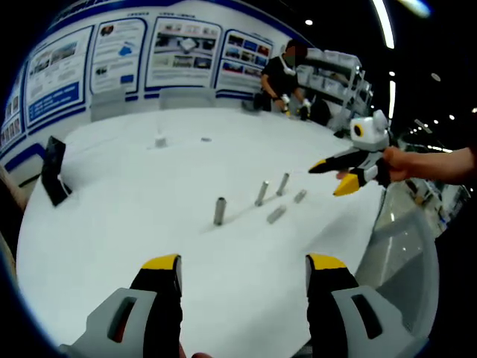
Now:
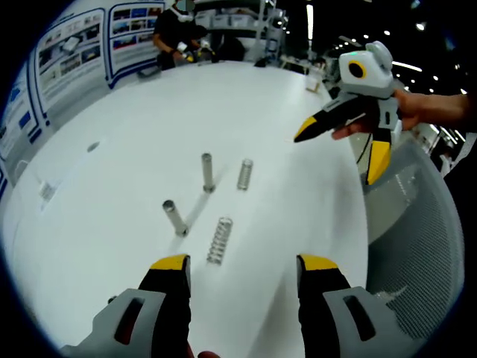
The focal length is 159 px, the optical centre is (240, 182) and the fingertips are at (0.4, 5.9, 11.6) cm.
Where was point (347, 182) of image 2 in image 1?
[361, 227]
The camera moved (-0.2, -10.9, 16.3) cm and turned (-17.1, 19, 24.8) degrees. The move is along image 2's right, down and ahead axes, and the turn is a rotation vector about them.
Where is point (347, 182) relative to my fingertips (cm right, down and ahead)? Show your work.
Same point in image 1: (361, 227)
Lens distortion: too large to triangulate
Estimated depth ≈ 25.4 cm
Right of the camera ≈ 20.5 cm
Down from the camera ≈ -0.1 cm
Offset = (right, down, depth) − fingertips = (20.5, -0.1, 25.4) − (0.4, 5.9, 11.6) = (20.1, -6.0, 13.8) cm
Would the fingertips close on that exact spot? no
